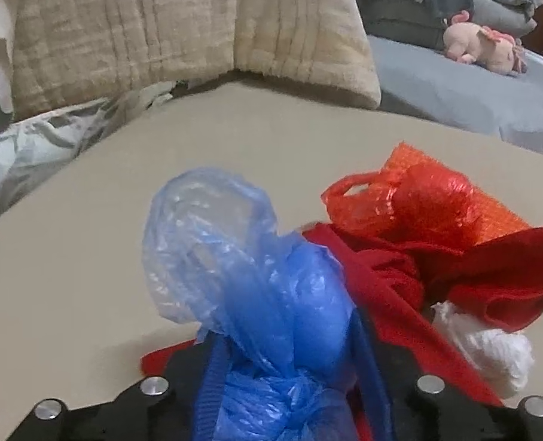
(1) Estimate the distance between the camera and the spot at pixel x=142, y=293. [cm]
Solution: 19.3
(2) So how far away from us is the spot at pixel x=45, y=200 in this picture? [cm]
Solution: 25.2
(3) I'd like the distance from the camera to the spot at pixel x=527, y=168. [cm]
Solution: 33.6
(4) how far away is the spot at pixel x=289, y=228 from the camera in this shot
[cm]
Solution: 24.1
(5) From the camera's point of view, is the spot at pixel x=57, y=88 or the spot at pixel x=208, y=370 farther away?
Solution: spot at pixel x=57, y=88
(6) More than 17 cm between the camera and the spot at pixel x=192, y=348?
Solution: no
(7) Kindly provide the distance between the spot at pixel x=527, y=168 and the spot at pixel x=192, y=348. [cm]
Solution: 40.2
